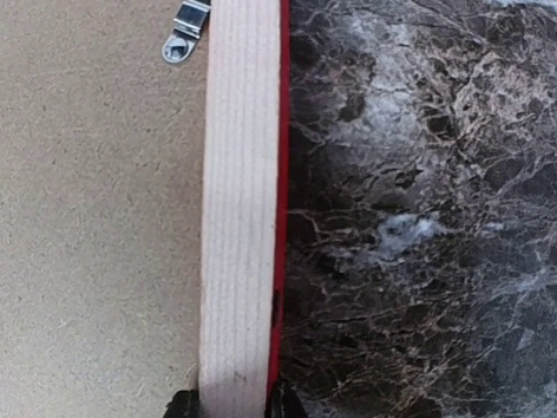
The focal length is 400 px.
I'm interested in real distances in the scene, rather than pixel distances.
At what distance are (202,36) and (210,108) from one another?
31 millimetres

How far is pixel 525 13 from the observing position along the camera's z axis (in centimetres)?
9.2

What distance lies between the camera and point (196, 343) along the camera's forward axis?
0.332 feet

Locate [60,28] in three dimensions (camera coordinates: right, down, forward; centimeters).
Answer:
(-6.6, -5.6, 10.4)

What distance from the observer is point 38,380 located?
10.5cm

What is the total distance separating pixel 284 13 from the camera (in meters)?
0.089

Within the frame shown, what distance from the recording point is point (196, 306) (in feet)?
0.332

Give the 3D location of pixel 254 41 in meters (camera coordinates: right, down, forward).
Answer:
(-0.005, -0.036, 0.081)

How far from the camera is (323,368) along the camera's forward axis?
0.102 metres

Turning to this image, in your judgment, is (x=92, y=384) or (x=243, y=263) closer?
(x=243, y=263)

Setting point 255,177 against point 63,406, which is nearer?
point 255,177

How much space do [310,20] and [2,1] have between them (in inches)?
4.24

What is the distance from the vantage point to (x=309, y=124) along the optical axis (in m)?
0.101

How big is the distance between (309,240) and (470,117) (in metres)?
0.053

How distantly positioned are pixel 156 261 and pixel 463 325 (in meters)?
0.083

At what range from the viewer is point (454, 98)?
96 millimetres

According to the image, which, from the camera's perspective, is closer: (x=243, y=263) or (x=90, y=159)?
(x=243, y=263)

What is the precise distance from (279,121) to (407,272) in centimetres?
5.0

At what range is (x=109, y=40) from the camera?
0.102 m

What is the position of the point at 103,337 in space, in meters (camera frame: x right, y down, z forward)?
(-0.049, 0.037, 0.103)

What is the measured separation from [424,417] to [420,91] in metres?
0.087
